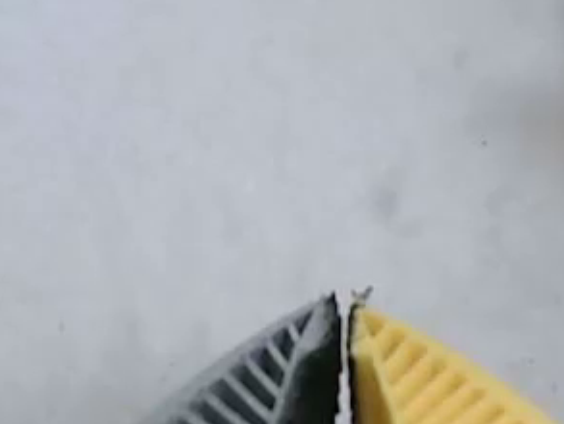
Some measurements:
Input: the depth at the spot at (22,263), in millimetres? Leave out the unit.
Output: 308
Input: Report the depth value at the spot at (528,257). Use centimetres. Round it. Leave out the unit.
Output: 27
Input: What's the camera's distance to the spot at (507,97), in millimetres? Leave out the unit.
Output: 317
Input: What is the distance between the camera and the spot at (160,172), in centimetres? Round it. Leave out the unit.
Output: 32
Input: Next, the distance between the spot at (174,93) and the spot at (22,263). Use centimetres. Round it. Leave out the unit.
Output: 9
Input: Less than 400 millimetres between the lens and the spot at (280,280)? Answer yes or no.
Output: Yes.
